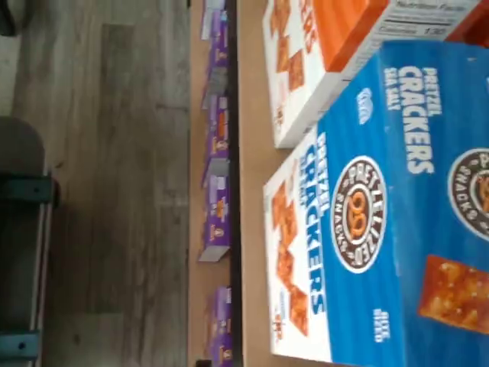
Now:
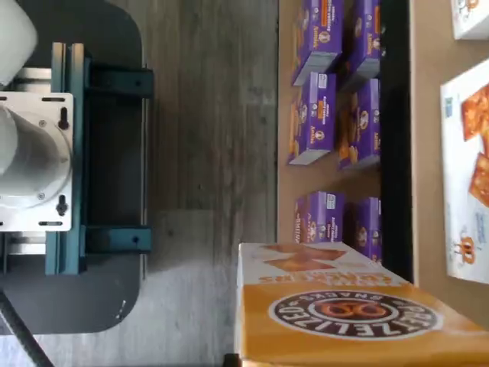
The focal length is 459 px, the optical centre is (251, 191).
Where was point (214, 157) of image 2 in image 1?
[126, 258]
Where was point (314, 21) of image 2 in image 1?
[212, 132]
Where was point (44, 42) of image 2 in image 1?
out of view
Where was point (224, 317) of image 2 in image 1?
out of view
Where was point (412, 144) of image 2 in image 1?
[241, 236]
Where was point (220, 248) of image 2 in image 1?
[129, 351]
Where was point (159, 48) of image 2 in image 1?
[75, 156]
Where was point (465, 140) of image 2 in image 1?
[274, 230]
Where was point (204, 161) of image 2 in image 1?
[116, 262]
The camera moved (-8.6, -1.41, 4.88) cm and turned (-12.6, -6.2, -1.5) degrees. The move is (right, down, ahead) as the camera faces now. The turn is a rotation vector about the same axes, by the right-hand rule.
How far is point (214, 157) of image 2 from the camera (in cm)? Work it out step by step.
In image 1: (126, 258)
Lens distortion: small
Corrected for the turn = (126, 258) rotated by (12.6, 6.2, 1.5) degrees = (179, 154)
Disparity in x = 179 − 214 = -35 px
Pixels from centre = 179 − 251 = -72 px
Depth = (focal length × move right − pixels from centre × move ahead) / disparity = (459 × (-8.6) − (-72) × 4.88) / (-35) = (-3947.4 − (-351.36)) / (-35) = -3596.04 / (-35) = 102.7 cm
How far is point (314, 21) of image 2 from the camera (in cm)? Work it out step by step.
In image 1: (212, 132)
Lens distortion: small
Corrected for the turn = (212, 132) rotated by (12.6, 6.2, 1.5) degrees = (264, 25)
Disparity in x = 264 − 314 = -50 px
Pixels from centre = 264 − 251 = 13 px
Depth = (focal length × move right − pixels from centre × move ahead) / disparity = (459 × (-8.6) − 13 × 4.88) / (-50) = (-3947.4 − 63.44) / (-50) = -4010.84 / (-50) = 80.2 cm
